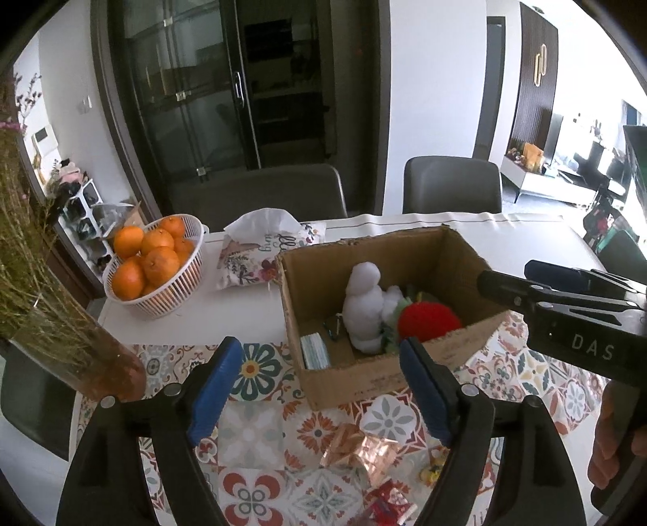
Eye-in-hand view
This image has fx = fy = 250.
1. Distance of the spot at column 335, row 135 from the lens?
The camera is 137.3 cm from the spot at column 335, row 135.
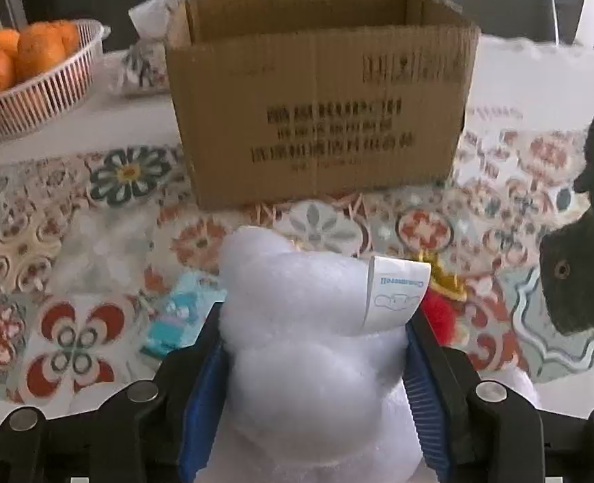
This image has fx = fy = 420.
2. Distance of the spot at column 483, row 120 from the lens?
The camera is 45.2 cm from the spot at column 483, row 120.
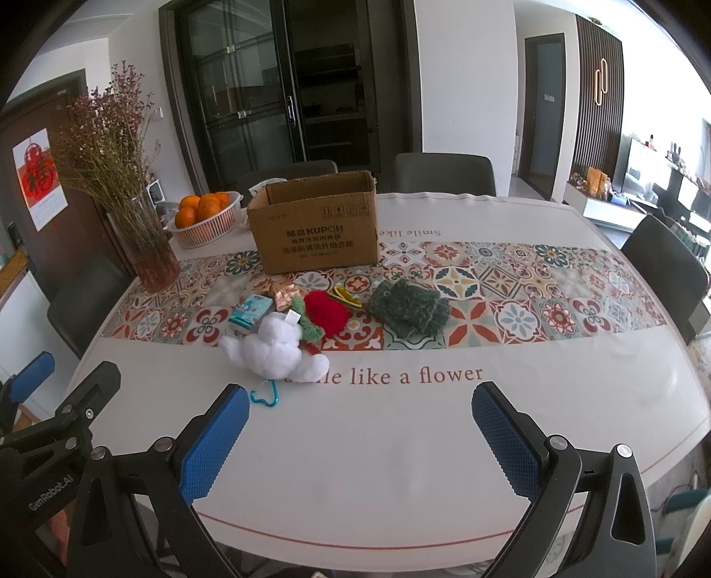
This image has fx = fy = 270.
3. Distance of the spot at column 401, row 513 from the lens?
The camera is 23.3 cm from the spot at column 401, row 513.
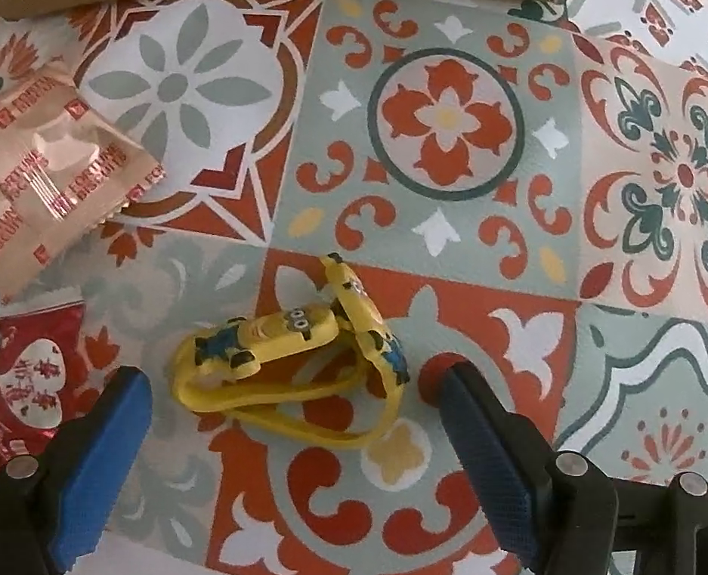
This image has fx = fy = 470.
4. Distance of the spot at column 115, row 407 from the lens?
The camera is 9.3 cm from the spot at column 115, row 407.
